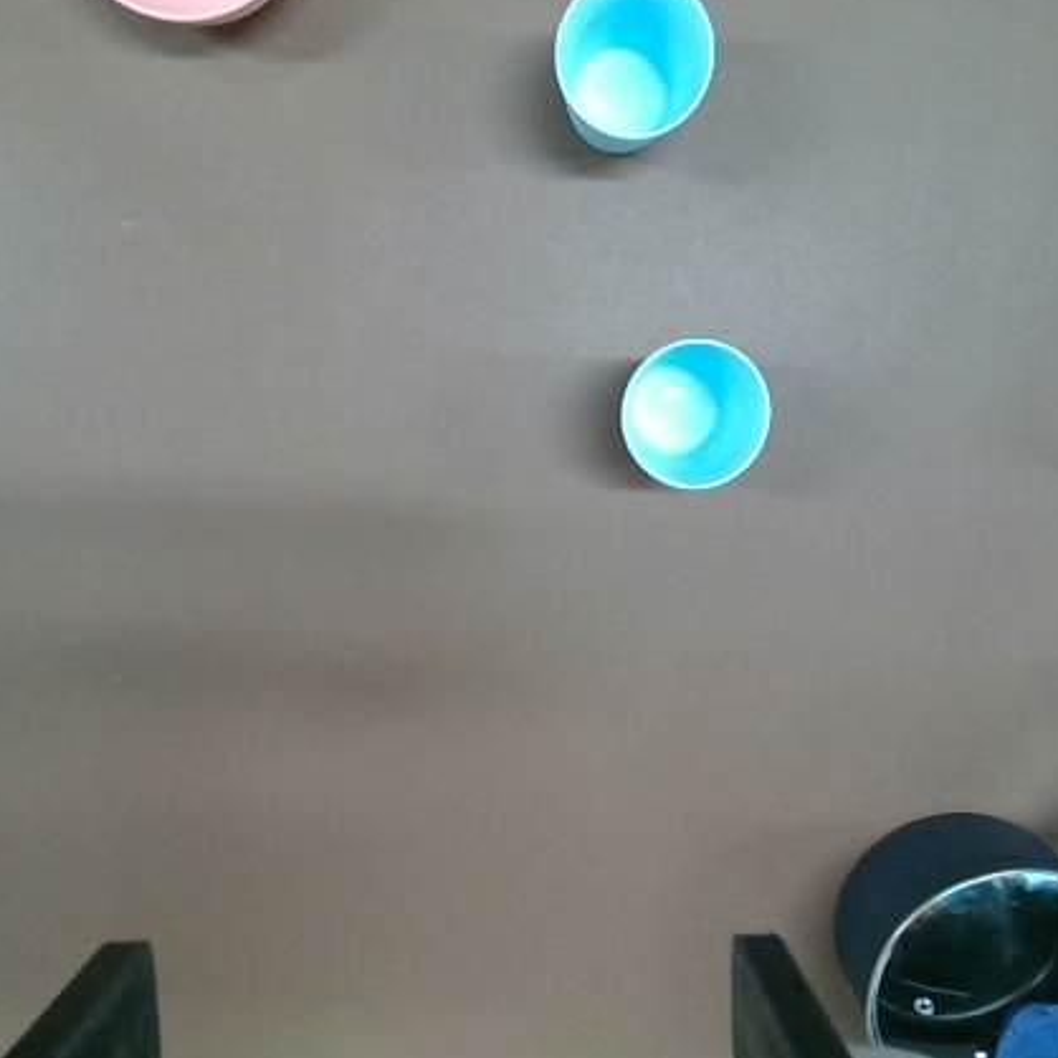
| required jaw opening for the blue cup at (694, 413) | 3.4 in |
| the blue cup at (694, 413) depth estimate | 22.9 in |
